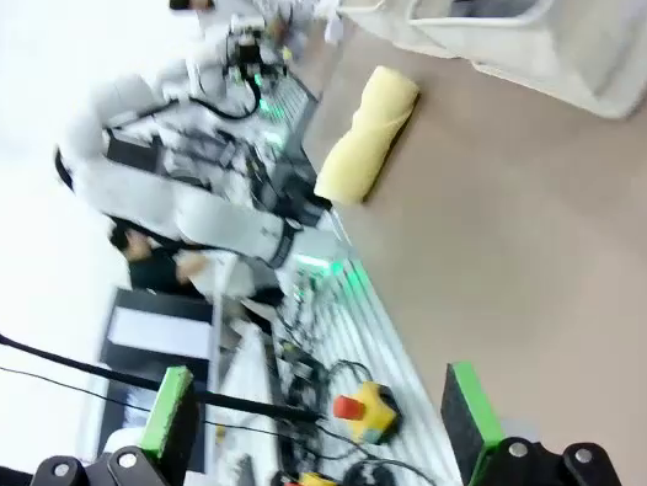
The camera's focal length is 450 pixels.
What's the depth to the dark grey towel @ (493, 5)?
a) 39 cm b) 19 cm c) 163 cm d) 80 cm
Answer:
a)
Let me know the depth of the surface at (5, 391).
a) 116 cm b) 523 cm c) 247 cm d) 55 cm
Answer:
c)
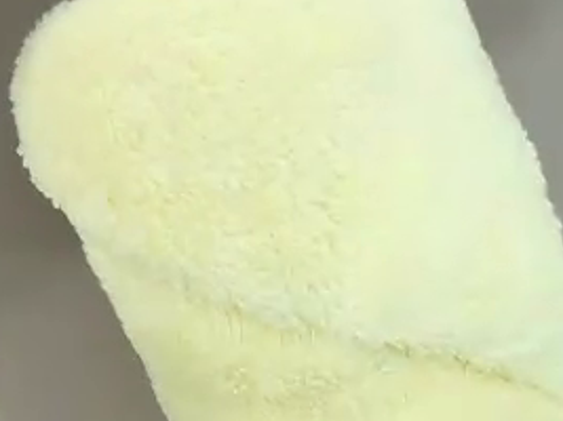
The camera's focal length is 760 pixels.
What's the depth to the yellow towel @ (367, 358)?
a) 7 cm b) 11 cm
Answer:
b)
Let me know the depth of the surface at (289, 169).
a) 53 cm b) 18 cm c) 31 cm d) 11 cm
Answer:
d)
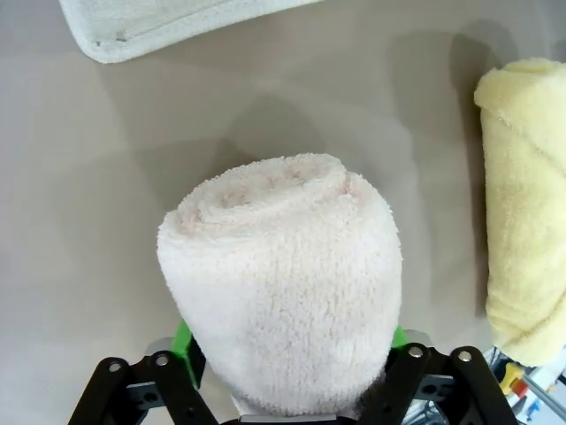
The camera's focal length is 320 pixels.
What's the depth to the pink towel @ (283, 274)?
a) 8 cm b) 2 cm c) 4 cm
Answer:
a)
Let me know the depth of the surface at (125, 139).
a) 26 cm b) 12 cm c) 55 cm d) 6 cm
Answer:
b)
